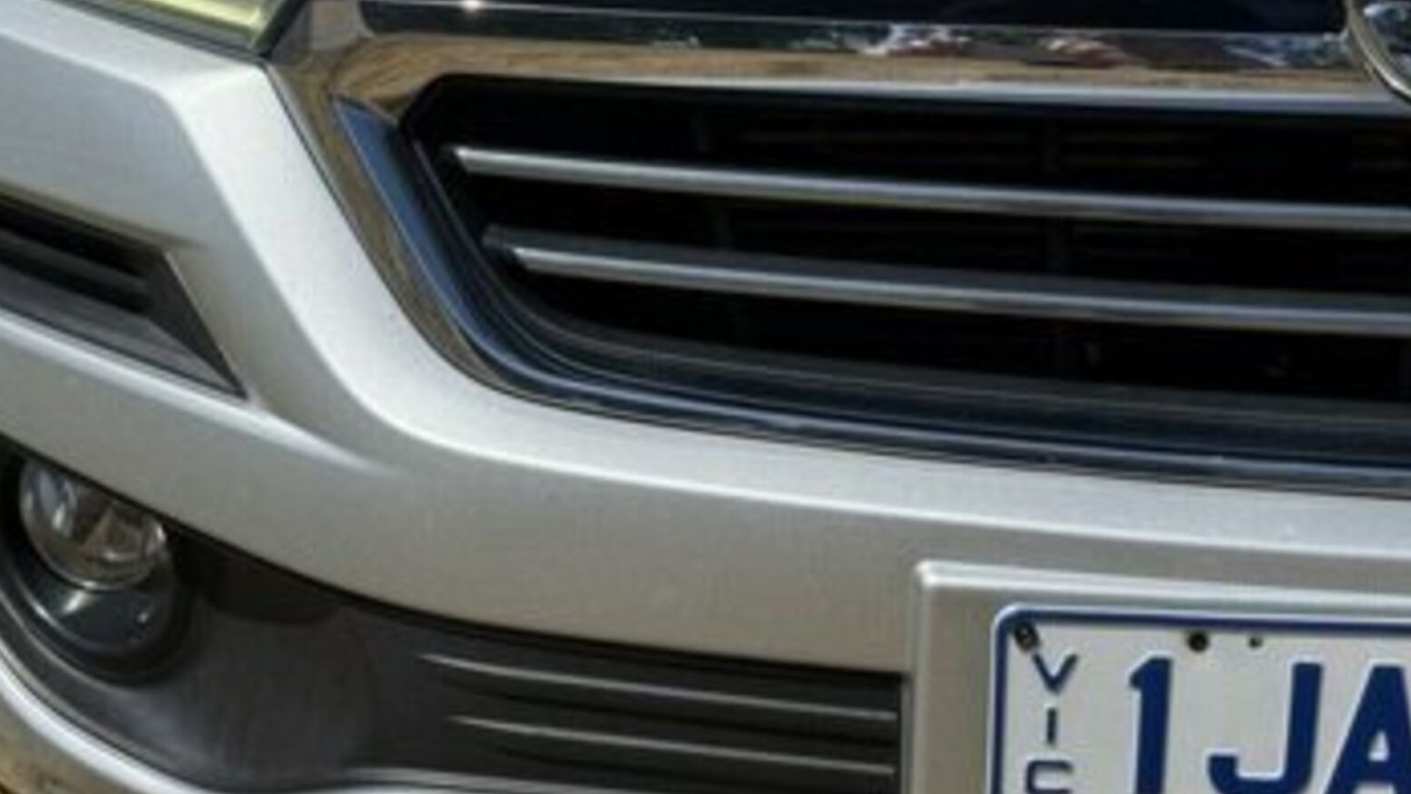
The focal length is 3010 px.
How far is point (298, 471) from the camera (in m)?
1.740
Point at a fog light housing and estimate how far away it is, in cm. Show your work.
Pixel: (97, 568)
Endpoints: (24, 456), (154, 661)
Size in the image = sqrt((154 - 24)^2 + (661 - 456)^2) = 243 px
True size ≈ 15.4 cm
Distance = focal length * true size / size in the image = 3010 * 15.4 / 243 = 190.8 cm
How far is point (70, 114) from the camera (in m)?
1.815
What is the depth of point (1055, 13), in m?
1.688
